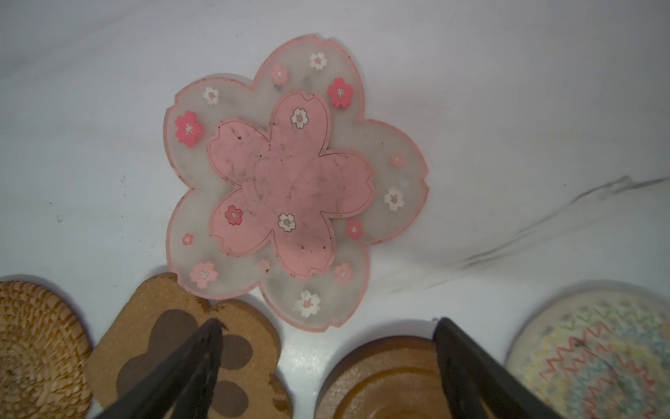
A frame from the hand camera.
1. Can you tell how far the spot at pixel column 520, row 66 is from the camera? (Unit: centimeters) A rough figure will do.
13 centimeters
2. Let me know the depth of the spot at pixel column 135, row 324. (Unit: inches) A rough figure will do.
6 inches
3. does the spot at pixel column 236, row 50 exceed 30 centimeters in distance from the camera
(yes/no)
no
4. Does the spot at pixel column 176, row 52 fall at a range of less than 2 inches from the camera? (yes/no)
no
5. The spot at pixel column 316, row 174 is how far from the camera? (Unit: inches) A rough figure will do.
5 inches
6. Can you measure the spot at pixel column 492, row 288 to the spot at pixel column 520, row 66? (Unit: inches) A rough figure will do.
4 inches
